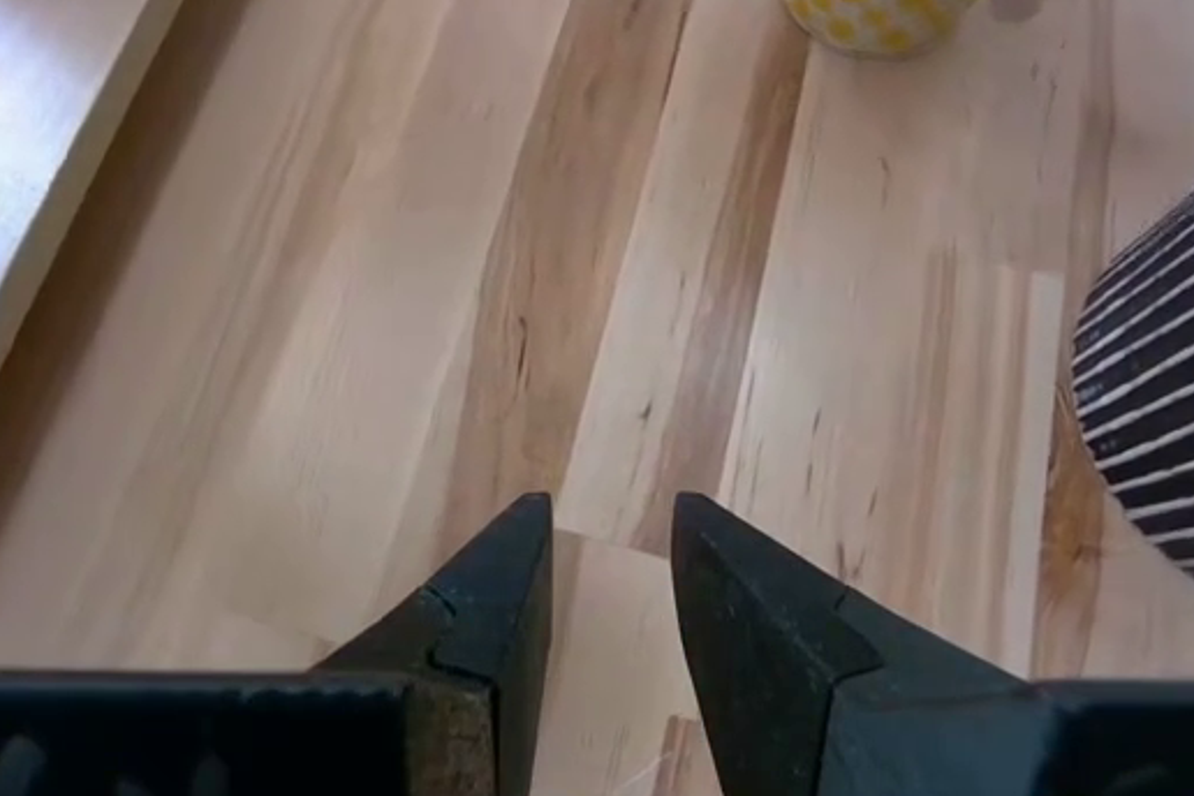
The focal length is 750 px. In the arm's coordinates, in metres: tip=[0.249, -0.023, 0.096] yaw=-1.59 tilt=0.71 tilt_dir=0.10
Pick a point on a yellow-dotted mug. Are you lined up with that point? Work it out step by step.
Yellow-dotted mug: at (868, 12)
Where the gripper would land if it went straight down: (627, 600)
Offset right in the picture ≈ 0.082 m
Offset up in the picture ≈ 0.175 m
Picture right, in the arm's axes = (cos(yaw), sin(yaw)) = (cos(-1.59), sin(-1.59)) = (-0.019, -1.000)
Picture up, in the arm's axes = (-sin(yaw), cos(yaw)) = (1.000, -0.019)
Move = offset right × picture right + offset up × picture up = 0.082 × (-0.019, -1.000) + 0.175 × (1.000, -0.019) = (0.173, -0.085) m
Target = tip + move = (0.249, -0.023) + (0.173, -0.085) = (0.422, -0.108) m
Distance to move = √(0.173² + (-0.085)²) = 0.193 m
Lined up (within 0.02 m)? 0.193 ≥ 0.02, so no
